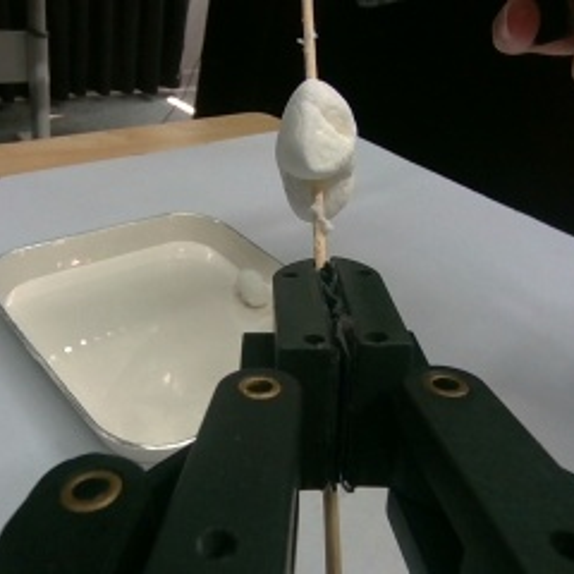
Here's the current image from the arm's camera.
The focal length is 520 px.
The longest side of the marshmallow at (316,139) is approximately 35 mm.
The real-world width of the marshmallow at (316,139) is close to 20 mm.
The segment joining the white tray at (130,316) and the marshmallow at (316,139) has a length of 179 mm.
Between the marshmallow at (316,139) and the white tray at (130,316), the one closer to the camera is the marshmallow.
